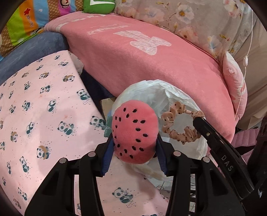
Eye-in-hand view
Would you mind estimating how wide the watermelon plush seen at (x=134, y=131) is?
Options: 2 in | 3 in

2 in

